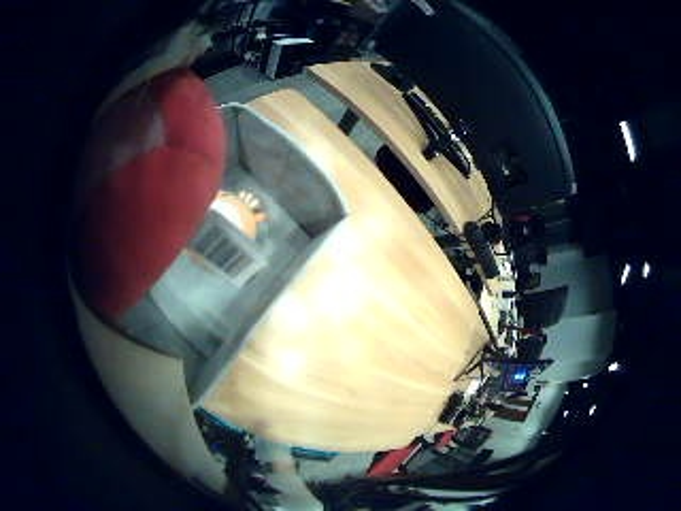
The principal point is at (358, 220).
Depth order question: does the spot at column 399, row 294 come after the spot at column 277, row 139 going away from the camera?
yes
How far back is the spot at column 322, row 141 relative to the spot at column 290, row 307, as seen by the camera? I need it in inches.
3.7
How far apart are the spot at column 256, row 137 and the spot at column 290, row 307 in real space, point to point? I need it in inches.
11.4
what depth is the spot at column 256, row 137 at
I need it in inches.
6.9
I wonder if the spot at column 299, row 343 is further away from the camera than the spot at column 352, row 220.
no
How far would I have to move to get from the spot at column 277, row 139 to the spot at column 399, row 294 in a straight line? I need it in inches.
16.4
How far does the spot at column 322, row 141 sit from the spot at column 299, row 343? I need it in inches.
18.3
